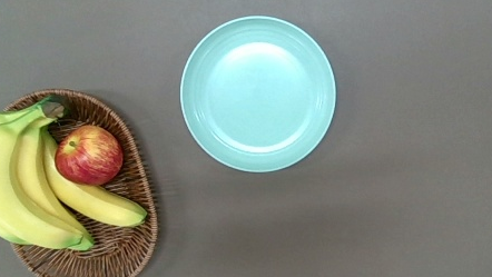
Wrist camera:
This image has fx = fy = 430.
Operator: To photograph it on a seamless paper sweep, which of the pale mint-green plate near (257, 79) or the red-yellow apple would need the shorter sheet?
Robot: the red-yellow apple
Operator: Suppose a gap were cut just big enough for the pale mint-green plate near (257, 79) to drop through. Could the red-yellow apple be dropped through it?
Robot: yes
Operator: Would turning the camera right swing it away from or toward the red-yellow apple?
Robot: away from
